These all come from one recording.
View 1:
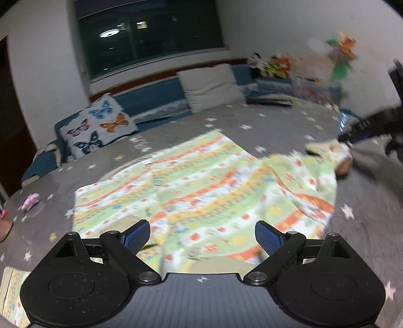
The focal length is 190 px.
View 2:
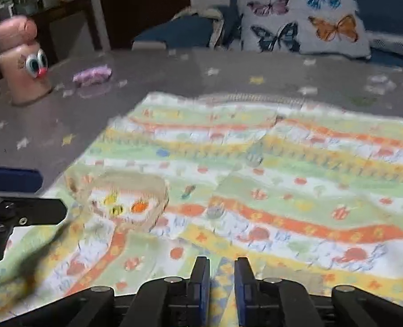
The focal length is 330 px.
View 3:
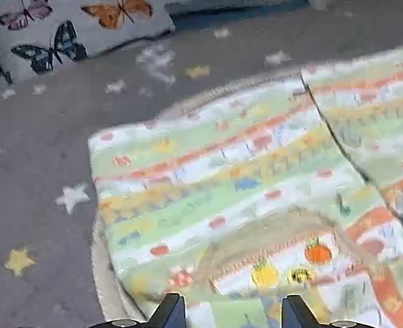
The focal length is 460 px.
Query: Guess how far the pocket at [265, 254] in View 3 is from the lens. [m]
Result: ~0.2 meters
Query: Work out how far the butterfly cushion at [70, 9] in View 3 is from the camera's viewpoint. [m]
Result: ~1.5 meters
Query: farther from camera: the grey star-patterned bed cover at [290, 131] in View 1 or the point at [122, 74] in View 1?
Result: the point at [122, 74] in View 1
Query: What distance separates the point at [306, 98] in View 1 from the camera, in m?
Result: ~1.4 meters
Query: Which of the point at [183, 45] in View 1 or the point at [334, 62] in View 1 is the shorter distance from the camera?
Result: the point at [334, 62] in View 1
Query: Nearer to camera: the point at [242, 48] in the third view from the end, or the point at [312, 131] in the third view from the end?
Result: the point at [312, 131] in the third view from the end
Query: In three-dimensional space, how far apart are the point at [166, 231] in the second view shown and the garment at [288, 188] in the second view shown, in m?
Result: ~0.1 meters
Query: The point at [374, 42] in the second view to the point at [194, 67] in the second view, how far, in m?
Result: ~1.4 meters
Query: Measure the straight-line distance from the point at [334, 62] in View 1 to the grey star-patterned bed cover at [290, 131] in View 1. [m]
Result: ~1.4 meters
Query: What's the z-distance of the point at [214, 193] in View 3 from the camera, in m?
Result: ~0.3 meters
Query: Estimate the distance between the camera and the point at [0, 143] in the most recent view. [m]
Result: ~0.4 meters
